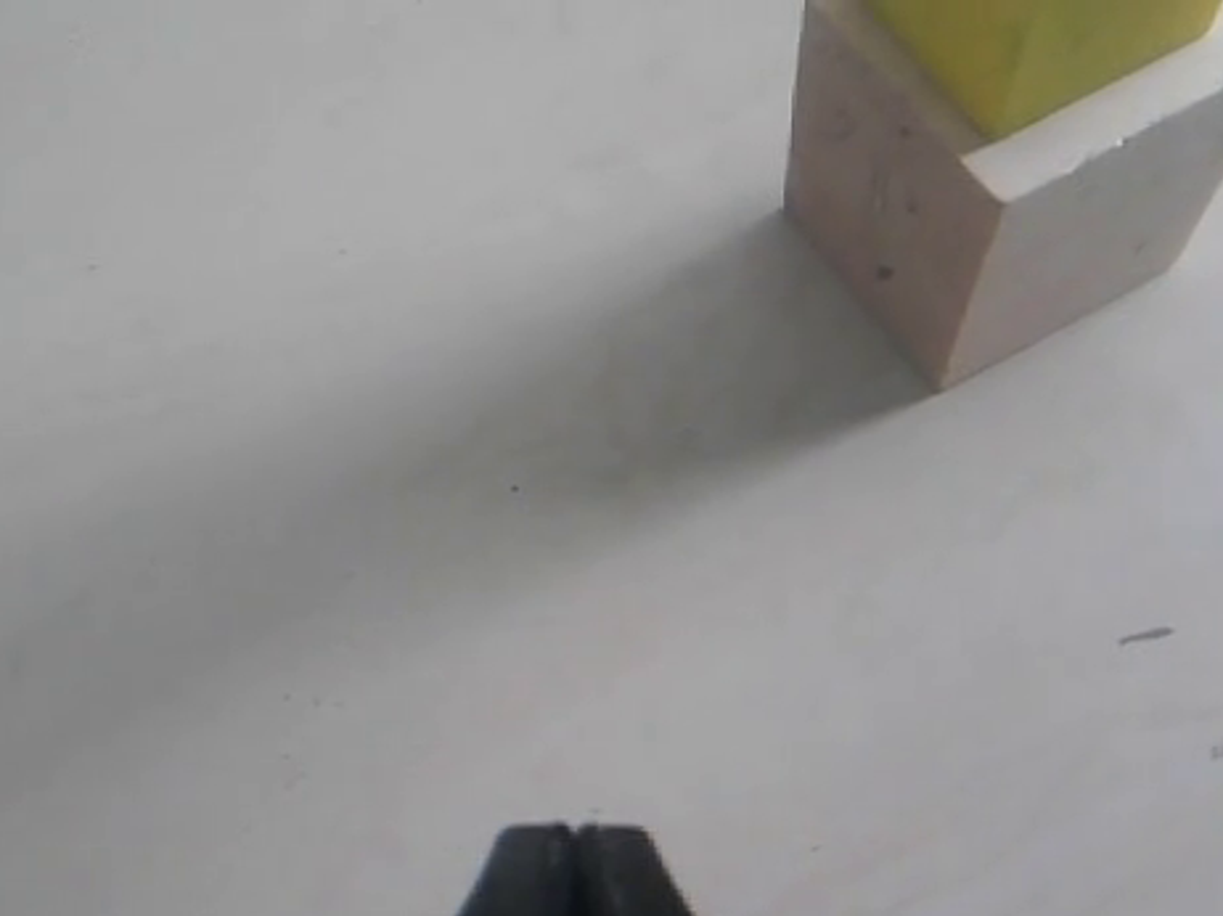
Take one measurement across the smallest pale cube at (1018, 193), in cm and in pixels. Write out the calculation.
Actual size: about 11.0 cm
Edge pixels: (787, 192), (1213, 195)
Apparent size = sqrt((1213 - 787)^2 + (195 - 192)^2) = 426 px
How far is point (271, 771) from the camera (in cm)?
33.4
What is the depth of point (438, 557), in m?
0.354
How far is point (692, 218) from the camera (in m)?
0.391
